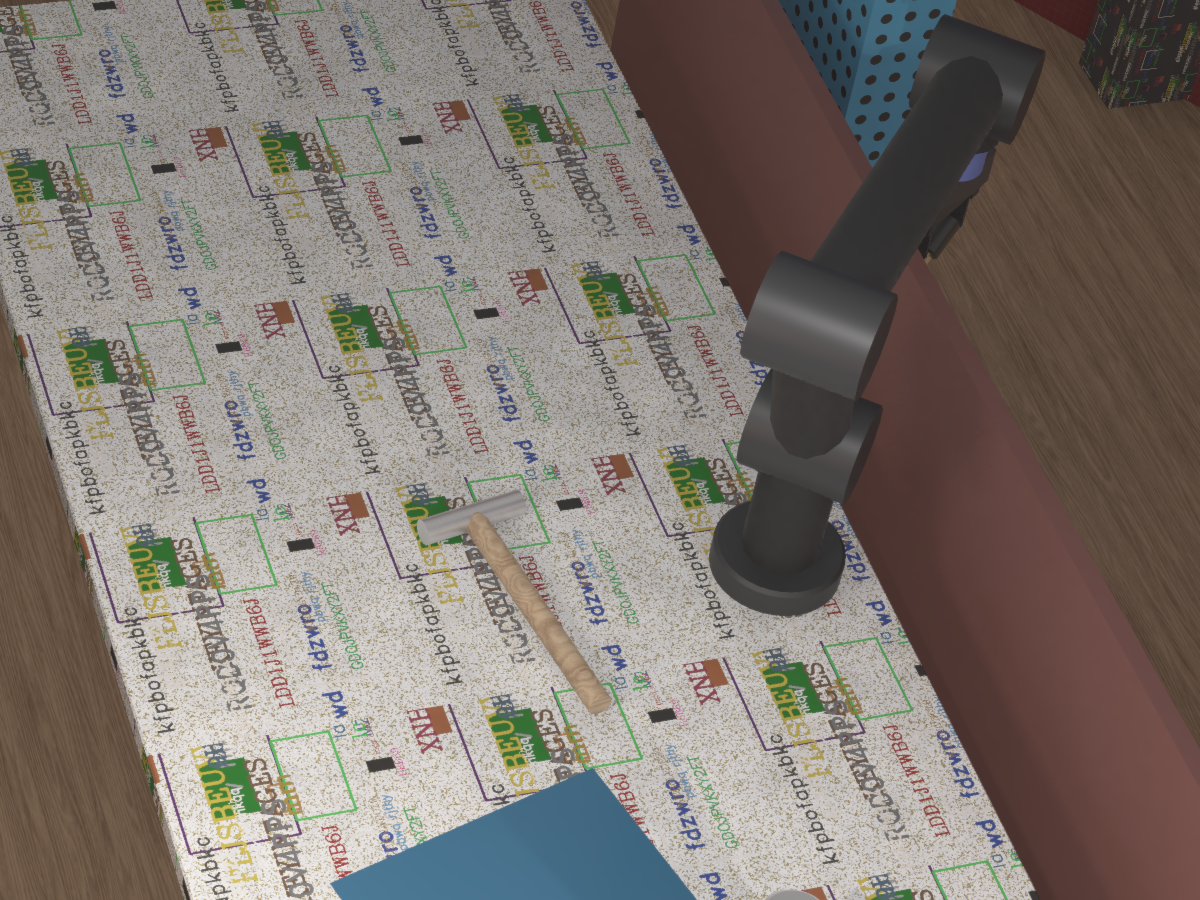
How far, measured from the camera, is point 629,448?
353.0 centimetres

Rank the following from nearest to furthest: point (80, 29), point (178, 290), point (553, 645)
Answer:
point (553, 645) < point (178, 290) < point (80, 29)

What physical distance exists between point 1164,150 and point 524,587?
7.269 ft

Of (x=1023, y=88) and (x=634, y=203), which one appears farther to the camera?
(x=634, y=203)

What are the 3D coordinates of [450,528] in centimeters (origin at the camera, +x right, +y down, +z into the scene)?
(-14.8, 7.8, 338.8)

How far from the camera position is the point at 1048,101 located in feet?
17.387

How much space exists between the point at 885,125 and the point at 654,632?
0.801m

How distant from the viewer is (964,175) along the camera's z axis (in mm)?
3597

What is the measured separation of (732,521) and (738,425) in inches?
6.95

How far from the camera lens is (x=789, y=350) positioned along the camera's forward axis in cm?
303.2

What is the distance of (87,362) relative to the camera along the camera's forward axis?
11.502ft

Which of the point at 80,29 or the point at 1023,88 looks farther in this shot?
the point at 80,29

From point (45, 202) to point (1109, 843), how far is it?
1320mm

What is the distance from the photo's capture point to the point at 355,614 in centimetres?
332.0

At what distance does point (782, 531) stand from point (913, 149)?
39.3cm

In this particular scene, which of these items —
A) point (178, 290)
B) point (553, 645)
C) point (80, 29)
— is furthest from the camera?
point (80, 29)

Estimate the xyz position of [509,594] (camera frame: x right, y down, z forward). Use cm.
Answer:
(-8.9, 14.2, 335.4)

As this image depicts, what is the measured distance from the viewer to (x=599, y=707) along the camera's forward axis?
326.8cm

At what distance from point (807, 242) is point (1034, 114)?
1617 mm

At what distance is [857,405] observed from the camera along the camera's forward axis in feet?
10.724

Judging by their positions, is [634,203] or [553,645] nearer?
[553,645]

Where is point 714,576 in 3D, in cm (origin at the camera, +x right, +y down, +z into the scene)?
(11.4, 12.6, 341.4)

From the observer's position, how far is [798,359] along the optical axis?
119.40 inches
